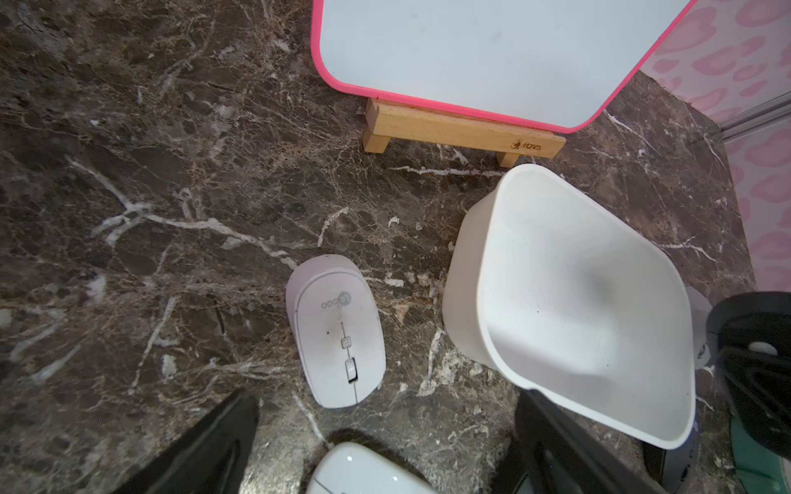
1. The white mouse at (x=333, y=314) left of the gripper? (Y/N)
Y.
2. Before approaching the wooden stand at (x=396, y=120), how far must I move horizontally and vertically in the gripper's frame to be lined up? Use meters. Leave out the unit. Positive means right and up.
0.01, 0.07
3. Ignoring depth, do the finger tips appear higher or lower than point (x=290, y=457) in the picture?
Higher.
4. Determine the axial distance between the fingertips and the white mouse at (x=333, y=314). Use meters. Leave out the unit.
0.08
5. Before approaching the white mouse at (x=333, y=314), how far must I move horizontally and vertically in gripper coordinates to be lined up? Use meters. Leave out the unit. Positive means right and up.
-0.03, -0.03
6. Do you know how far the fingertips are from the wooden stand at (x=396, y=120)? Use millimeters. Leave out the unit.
170
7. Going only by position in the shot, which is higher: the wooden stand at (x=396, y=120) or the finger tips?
The wooden stand at (x=396, y=120).
